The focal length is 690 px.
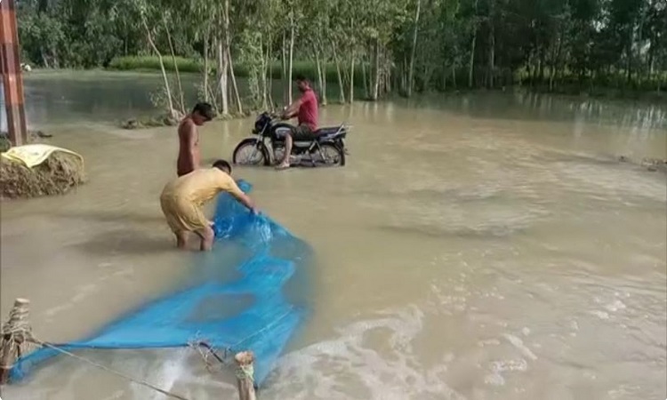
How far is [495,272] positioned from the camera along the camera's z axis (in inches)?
197

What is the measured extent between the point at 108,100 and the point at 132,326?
1487 centimetres

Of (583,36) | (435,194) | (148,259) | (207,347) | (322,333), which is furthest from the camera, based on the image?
(583,36)

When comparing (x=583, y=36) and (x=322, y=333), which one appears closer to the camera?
(x=322, y=333)

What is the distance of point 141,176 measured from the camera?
8047mm

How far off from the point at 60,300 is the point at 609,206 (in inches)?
215

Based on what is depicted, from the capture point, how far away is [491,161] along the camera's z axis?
9.87 meters

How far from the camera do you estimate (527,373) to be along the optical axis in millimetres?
3521

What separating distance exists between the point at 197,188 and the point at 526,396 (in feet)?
8.59

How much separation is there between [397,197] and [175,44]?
7.99 m

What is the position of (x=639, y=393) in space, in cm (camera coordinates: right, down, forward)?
(152, 96, 343)

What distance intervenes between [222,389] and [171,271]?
1.64m

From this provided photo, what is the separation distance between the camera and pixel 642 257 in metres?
5.50

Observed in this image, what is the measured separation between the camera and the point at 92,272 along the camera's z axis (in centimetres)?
466

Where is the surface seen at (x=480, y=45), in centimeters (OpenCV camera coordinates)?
(501, -525, 2347)

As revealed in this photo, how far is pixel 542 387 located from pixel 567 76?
21212mm

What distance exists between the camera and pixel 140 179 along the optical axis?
7.89m

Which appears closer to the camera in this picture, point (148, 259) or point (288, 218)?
point (148, 259)

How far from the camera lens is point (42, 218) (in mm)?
5793

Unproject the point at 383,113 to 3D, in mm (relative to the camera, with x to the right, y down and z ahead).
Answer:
(1165, -2010, 15977)

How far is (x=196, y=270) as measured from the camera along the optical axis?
471 cm

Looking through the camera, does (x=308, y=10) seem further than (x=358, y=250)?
Yes

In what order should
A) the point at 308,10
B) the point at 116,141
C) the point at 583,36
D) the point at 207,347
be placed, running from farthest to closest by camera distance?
1. the point at 583,36
2. the point at 308,10
3. the point at 116,141
4. the point at 207,347
